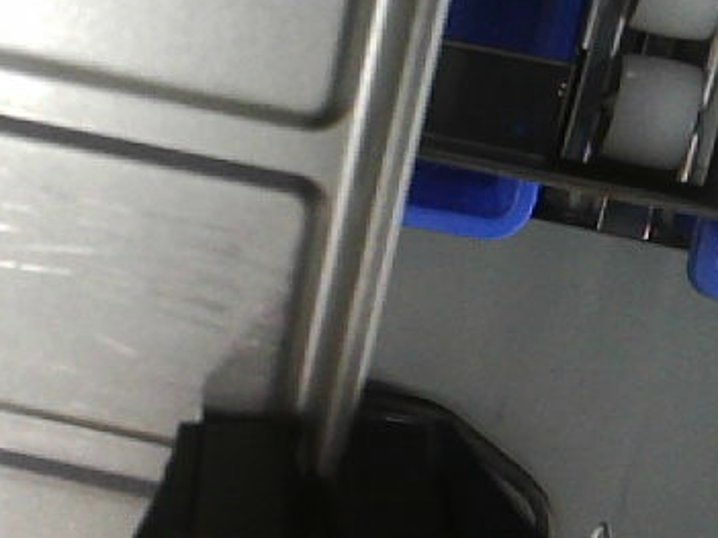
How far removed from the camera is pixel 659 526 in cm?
98.1

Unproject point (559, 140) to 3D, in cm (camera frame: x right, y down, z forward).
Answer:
(5.8, -3.8, 29.5)

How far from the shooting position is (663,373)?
1.00 metres

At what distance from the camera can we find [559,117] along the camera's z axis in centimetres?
29.4

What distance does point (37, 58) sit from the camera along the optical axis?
117mm

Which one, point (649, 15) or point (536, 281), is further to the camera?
point (536, 281)

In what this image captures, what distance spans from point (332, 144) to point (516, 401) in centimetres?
91.3

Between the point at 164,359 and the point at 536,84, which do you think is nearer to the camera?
the point at 164,359

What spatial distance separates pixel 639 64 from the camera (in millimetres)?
286

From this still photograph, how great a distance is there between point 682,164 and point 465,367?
757 millimetres

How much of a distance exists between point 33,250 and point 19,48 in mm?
31

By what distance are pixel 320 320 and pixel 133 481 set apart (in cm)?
4.3

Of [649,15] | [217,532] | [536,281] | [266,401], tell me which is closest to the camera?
[217,532]

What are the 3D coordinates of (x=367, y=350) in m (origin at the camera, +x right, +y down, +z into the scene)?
(0.001, 0.010, 0.119)

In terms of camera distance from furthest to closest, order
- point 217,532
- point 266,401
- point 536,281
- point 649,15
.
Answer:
1. point 536,281
2. point 649,15
3. point 266,401
4. point 217,532

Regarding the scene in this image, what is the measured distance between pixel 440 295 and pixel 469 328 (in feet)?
0.14

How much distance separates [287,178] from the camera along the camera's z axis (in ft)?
0.39

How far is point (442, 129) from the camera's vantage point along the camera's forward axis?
29.5 centimetres

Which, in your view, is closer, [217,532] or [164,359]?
[217,532]

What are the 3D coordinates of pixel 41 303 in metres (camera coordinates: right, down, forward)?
(-0.044, 0.005, 0.138)

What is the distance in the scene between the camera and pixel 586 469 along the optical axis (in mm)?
995

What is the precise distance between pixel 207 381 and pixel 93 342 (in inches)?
0.68

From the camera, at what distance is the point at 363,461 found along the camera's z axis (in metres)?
0.10
